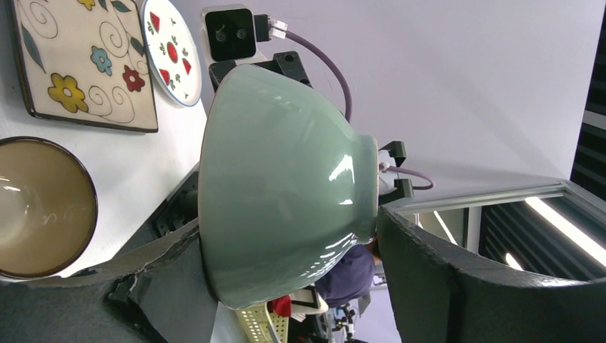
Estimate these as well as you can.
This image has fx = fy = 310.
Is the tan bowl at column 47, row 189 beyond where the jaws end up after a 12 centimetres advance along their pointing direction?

no

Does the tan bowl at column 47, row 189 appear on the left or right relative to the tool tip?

left

